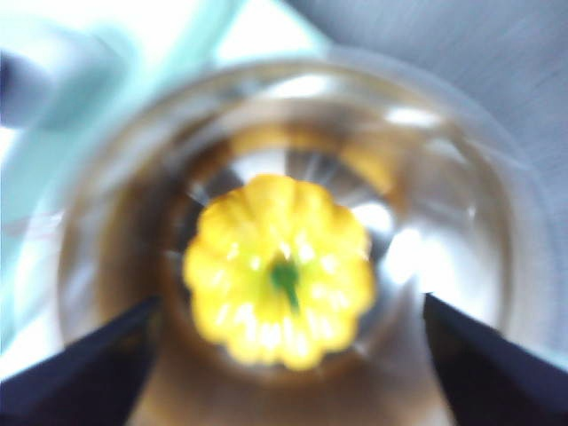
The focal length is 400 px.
Say the depth of the pumpkin at x=280, y=282. Use meters. Number only.
0.154
How far is pixel x=65, y=403 from me, looking through this camera? Use meters. Number only.
0.078
camera to pixel x=78, y=233 distance pls
Use meters. Number only.
0.163
the depth at pixel x=275, y=85? Use meters. Number only.
0.174
